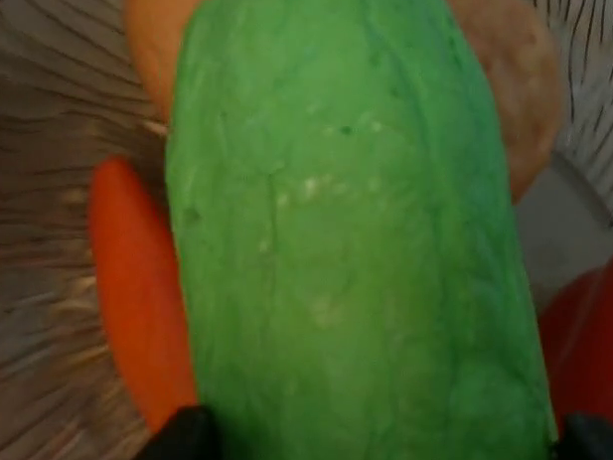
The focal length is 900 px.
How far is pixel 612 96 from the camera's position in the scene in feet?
0.762

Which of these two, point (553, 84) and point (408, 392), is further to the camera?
point (553, 84)

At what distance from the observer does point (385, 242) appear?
105 mm

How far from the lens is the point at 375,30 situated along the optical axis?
112 mm

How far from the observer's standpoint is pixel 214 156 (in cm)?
11.6

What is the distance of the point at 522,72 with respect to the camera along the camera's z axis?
0.544 feet

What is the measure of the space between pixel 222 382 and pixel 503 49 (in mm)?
87

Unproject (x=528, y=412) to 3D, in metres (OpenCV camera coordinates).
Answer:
(0.027, 0.022, 0.107)

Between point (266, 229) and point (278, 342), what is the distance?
0.045ft

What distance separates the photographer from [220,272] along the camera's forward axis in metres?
0.114

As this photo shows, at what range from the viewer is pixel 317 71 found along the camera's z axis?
11.1cm

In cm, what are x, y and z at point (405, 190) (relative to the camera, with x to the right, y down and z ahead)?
(1.2, -0.5, 10.7)

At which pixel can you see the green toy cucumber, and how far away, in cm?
(338, 236), 10.6 cm

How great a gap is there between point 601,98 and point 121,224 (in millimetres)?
130

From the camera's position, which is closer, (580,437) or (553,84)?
(580,437)

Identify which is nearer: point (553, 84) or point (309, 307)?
point (309, 307)

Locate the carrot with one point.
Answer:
(129, 285)

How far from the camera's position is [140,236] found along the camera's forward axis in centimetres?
17.4
